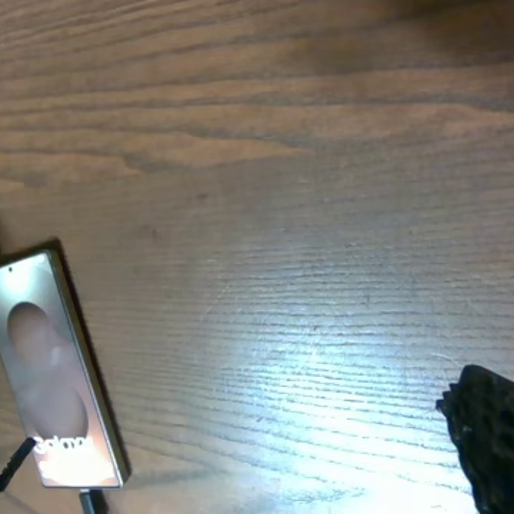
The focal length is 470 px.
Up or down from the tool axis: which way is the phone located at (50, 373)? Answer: Down.
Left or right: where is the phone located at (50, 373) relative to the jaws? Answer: Left.
